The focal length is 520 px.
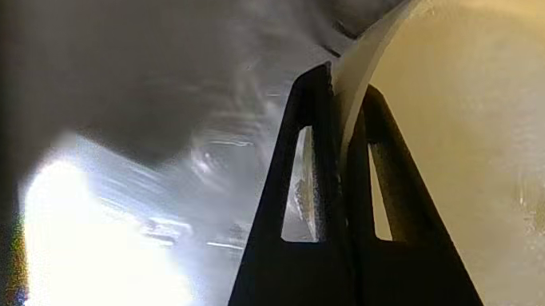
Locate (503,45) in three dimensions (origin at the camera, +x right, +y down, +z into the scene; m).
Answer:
(0.072, -0.033, 0.158)

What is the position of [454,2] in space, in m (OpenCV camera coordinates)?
(0.054, -0.045, 0.150)

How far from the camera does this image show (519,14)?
15.4 centimetres

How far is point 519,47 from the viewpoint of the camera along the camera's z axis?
0.16m

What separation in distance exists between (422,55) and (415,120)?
0.066ft

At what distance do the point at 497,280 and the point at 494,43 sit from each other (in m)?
0.07

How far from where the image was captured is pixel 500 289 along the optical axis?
16.3 centimetres

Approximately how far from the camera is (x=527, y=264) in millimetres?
164

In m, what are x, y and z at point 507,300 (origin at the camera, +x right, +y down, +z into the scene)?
(0.072, 0.045, 0.162)

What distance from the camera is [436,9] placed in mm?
150

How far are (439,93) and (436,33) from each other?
0.73 inches

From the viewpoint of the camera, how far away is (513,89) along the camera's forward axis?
0.16 metres

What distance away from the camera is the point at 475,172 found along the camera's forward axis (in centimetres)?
16.6

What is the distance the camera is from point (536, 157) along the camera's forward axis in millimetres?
165

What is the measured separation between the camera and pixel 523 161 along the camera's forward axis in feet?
0.54
